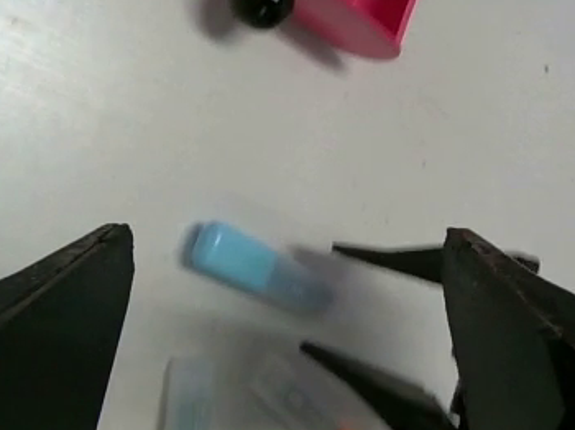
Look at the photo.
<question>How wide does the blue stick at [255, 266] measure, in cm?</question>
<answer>2.4 centimetres or so.</answer>
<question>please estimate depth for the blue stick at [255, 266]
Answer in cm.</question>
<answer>The blue stick at [255, 266] sits about 32.7 centimetres away.</answer>
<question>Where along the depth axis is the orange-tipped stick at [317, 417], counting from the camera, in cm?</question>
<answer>37.0 centimetres or so.</answer>
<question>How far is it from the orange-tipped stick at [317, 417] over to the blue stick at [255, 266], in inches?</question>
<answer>About 4.2 inches.</answer>
